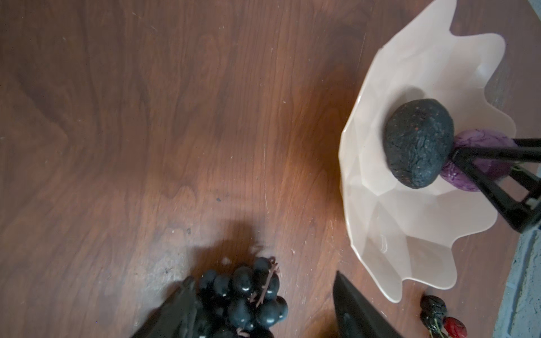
Input: How far apart are the grapes seen at (248, 298) and the surface at (460, 278) in real space, point to point? Measure in millimetres.
Output: 453
Input: Would you say the grapes seen at (248, 298) or the surface at (468, 196) is farther from the camera?
Output: surface at (468, 196)
Input: Which is farther out, the surface at (45, 147) or the surface at (89, 316)?
Output: surface at (89, 316)
